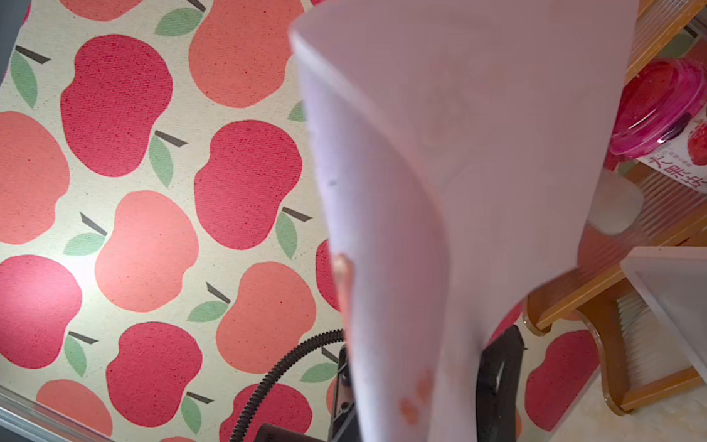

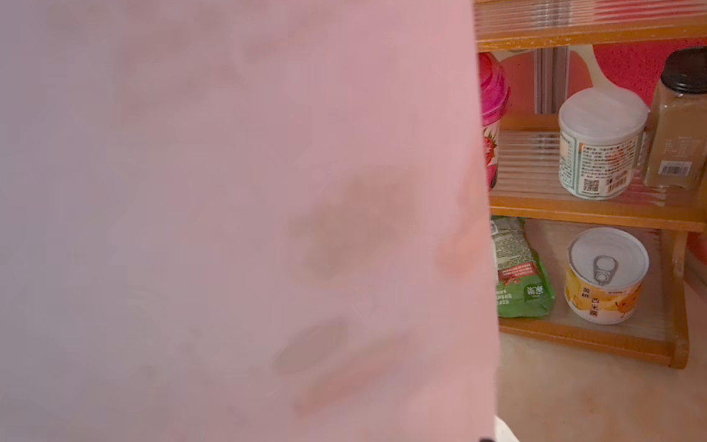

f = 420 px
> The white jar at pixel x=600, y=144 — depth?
approx. 331 mm
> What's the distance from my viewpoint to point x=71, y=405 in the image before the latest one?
approx. 750 mm
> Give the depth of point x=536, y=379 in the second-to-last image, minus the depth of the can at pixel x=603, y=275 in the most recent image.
282 mm
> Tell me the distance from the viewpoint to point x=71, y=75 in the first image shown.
approx. 627 mm
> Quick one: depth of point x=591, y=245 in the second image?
approx. 429 mm
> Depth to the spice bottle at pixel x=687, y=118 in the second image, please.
approx. 307 mm
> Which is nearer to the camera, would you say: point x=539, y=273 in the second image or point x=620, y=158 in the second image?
point x=620, y=158 in the second image
